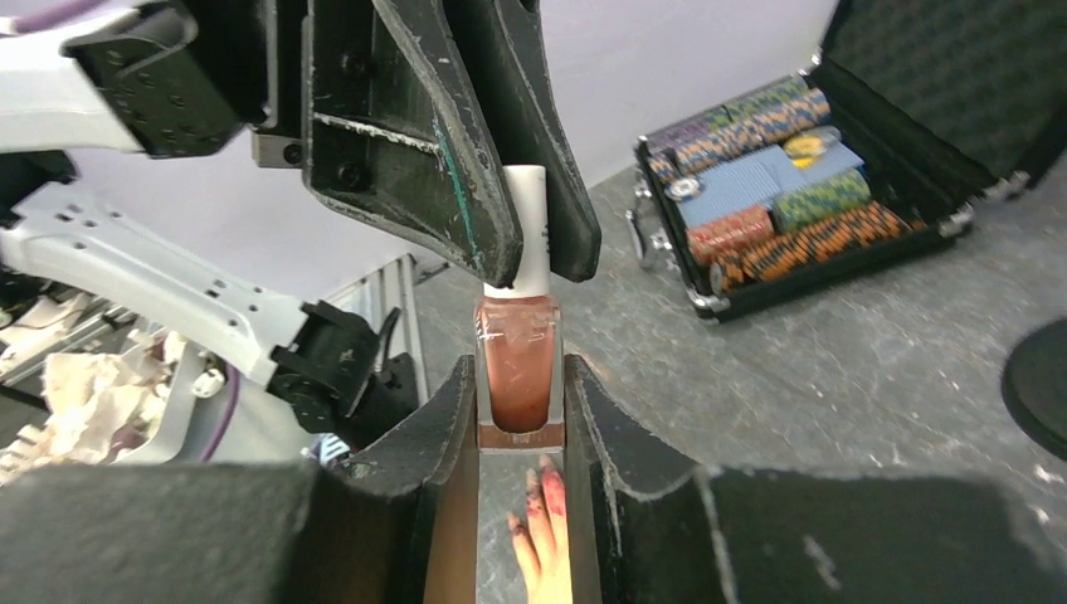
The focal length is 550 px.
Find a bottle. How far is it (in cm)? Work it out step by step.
Position in the image: (516, 313)
Endpoints: (479, 300), (553, 298)
Span in pixels = √((553 − 479)² + (300 − 298)²) = 74 px
Physical span ≈ 1.7 cm
Depth = focal length × physical span ÷ span in pixels = 550 × 1.7 ÷ 74 = 12.6 cm
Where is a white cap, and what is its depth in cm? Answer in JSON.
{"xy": [524, 176], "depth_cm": 12.0}
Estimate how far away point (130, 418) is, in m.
0.698
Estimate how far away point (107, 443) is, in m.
0.670
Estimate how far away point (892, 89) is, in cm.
49.4
